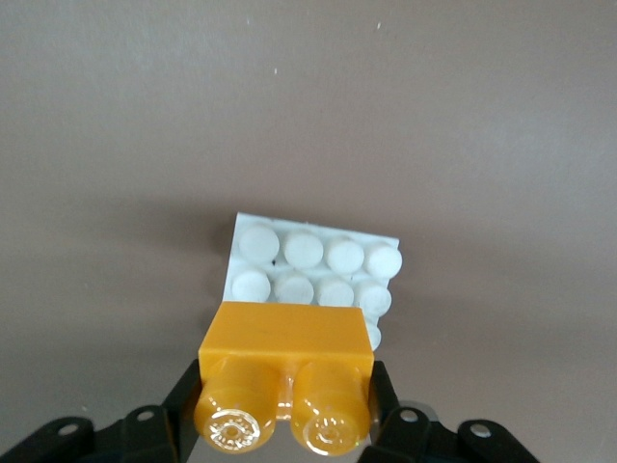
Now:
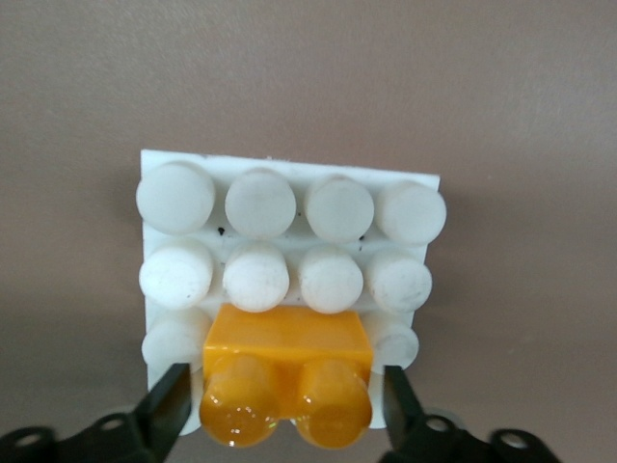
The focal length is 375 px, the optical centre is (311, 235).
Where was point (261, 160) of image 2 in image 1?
[303, 224]
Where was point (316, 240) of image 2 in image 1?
[330, 272]
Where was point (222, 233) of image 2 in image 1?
[274, 264]
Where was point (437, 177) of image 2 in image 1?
[397, 240]
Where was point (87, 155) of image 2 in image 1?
[204, 214]
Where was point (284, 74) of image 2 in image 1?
[321, 178]
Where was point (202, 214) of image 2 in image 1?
[272, 254]
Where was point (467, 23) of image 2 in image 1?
[419, 159]
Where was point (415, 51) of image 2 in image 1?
[392, 171]
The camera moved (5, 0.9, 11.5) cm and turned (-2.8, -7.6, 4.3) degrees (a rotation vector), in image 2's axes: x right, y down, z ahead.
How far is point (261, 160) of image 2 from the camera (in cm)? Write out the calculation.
In image 1: (303, 224)
Lens distortion: small
Without the rotation = (303, 224) rotated by (2.8, 7.6, -4.3) degrees = (351, 204)
Shift in x = 351 - 261 = 90 px
Pixels from centre = 351 - 311 = 40 px
Depth = (focal length · move right - pixels from centre · move ahead) / shift = (375 · 5 - 40 · 11.5) / 90 = (1875 - 460) / 90 = 1415 / 90 = 15.7 cm
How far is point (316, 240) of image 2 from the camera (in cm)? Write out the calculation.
In image 1: (330, 272)
Lens distortion: small
Without the rotation = (330, 272) rotated by (2.8, 7.6, -4.3) degrees = (382, 251)
Shift in x = 382 - 316 = 66 px
Pixels from centre = 382 - 311 = 71 px
Depth = (focal length · move right - pixels from centre · move ahead) / shift = (375 · 5 - 71 · 11.5) / 66 = (1875 - 816.5) / 66 = 1058.5 / 66 = 16.0 cm
